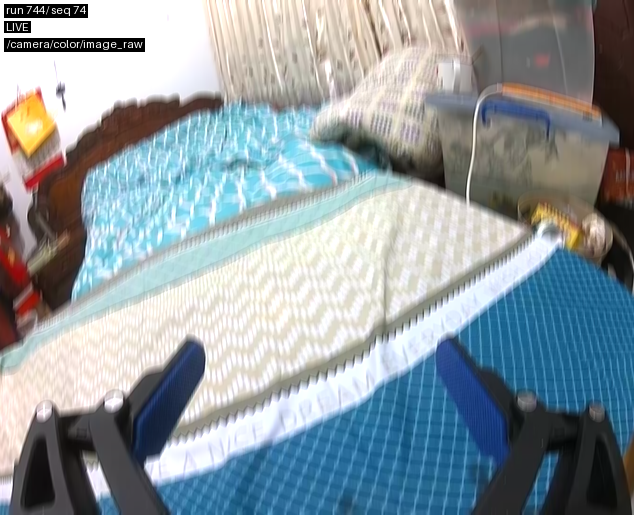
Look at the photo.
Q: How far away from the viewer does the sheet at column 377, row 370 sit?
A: 25.2 centimeters.
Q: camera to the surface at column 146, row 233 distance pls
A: 75.5 centimeters.
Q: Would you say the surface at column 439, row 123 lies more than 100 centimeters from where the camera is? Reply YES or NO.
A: NO.
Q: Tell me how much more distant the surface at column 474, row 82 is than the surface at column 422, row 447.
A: 31.3 centimeters.
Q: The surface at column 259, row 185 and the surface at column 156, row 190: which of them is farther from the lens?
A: The surface at column 156, row 190.
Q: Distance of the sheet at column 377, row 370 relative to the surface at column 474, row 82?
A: 63.3 centimeters.
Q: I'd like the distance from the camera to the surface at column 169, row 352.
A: 32.6 centimeters.
